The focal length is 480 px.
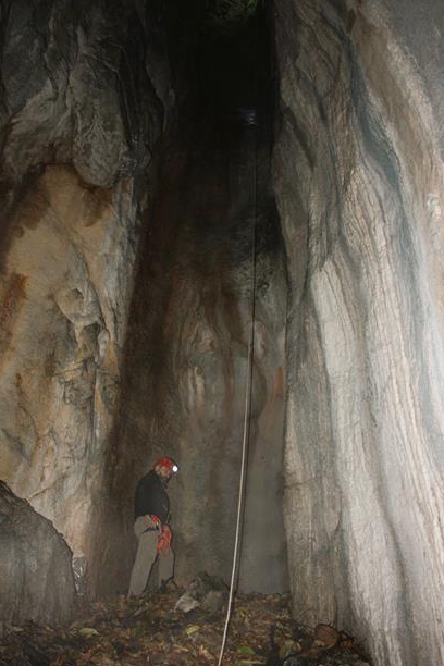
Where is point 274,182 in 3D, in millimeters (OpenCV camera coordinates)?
(998, -2843, 9131)

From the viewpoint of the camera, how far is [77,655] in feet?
16.1

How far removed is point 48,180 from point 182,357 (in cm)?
382

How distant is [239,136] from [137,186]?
473 centimetres

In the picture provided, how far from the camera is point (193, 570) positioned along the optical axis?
7.82 meters

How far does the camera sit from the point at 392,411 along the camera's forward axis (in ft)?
14.8

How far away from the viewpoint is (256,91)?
14011mm

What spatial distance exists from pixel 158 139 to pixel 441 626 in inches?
363

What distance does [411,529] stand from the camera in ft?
13.8

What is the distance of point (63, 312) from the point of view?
725 cm

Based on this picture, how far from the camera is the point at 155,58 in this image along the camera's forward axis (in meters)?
10.2

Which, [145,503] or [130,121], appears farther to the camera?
[130,121]

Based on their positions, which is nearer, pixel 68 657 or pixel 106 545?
pixel 68 657

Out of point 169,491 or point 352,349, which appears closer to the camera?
point 352,349

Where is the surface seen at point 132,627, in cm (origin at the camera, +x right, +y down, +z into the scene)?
(-108, 354, 577)

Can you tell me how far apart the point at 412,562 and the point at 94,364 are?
16.5 ft

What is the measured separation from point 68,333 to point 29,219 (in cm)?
180

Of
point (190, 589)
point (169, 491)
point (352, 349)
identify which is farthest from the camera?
point (169, 491)

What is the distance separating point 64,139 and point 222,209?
4081 mm

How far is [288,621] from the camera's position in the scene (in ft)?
20.1

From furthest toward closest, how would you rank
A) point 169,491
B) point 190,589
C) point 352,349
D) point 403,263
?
point 169,491 → point 190,589 → point 352,349 → point 403,263

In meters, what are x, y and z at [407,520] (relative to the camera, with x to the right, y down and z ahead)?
(1.67, 1.69, 4.28)

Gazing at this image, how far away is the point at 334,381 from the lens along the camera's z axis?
572 cm
